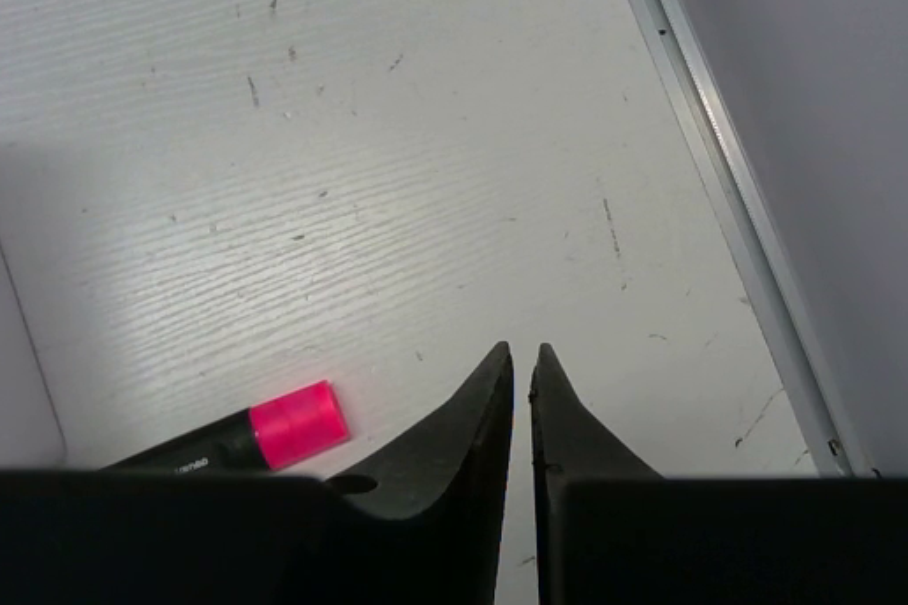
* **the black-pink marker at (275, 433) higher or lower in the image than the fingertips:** lower
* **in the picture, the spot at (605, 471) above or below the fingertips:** below
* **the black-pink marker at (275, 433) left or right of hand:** left
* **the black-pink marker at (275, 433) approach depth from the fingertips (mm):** 44
